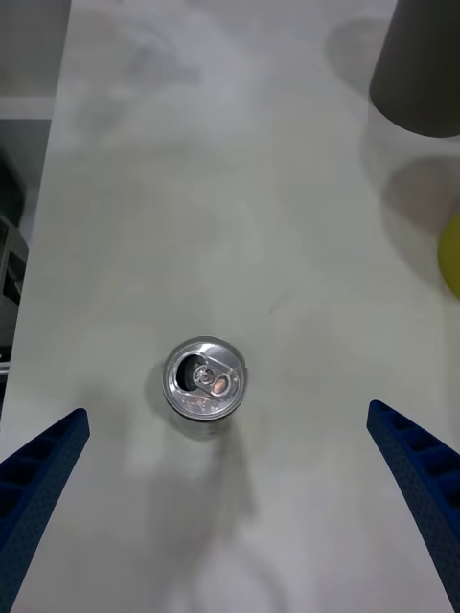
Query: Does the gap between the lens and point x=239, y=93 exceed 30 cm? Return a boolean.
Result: true
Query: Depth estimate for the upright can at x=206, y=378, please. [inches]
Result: ~8.8 in
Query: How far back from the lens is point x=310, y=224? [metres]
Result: ~0.414 m
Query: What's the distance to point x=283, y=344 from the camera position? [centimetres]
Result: ~34.9 cm
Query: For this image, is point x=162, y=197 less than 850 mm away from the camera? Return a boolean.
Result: true
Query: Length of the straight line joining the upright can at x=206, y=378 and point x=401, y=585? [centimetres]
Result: ~22.0 cm
